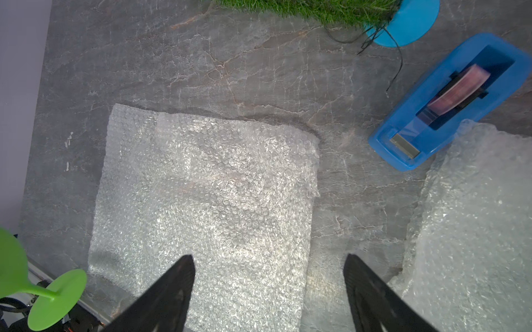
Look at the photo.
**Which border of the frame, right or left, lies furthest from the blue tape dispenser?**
Left.

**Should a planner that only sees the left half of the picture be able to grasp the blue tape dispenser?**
No.

